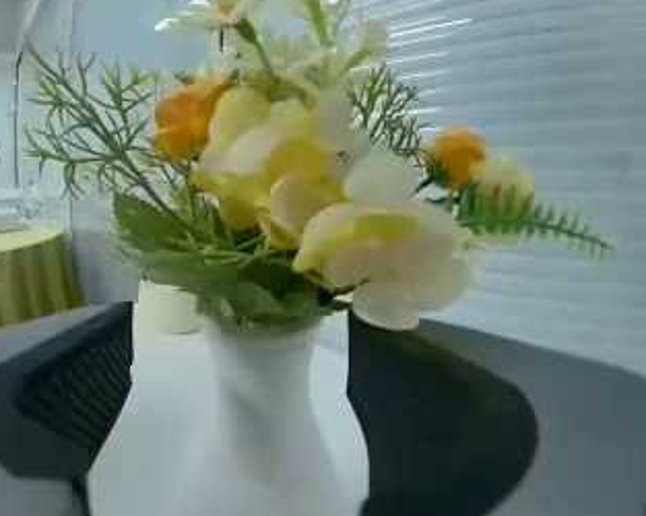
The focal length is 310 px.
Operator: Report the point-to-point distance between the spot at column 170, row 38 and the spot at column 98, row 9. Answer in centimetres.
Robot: 58
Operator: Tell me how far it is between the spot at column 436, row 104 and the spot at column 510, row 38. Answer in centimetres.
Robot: 10
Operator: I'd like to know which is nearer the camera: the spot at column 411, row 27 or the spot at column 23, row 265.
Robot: spot at column 411, row 27
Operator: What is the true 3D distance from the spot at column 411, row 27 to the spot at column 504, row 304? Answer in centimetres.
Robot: 31
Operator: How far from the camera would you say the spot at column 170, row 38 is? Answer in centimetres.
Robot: 49
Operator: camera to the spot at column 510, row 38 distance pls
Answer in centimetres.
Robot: 24
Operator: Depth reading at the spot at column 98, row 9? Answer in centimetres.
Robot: 64
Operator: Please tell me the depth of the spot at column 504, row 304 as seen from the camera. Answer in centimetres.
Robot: 34
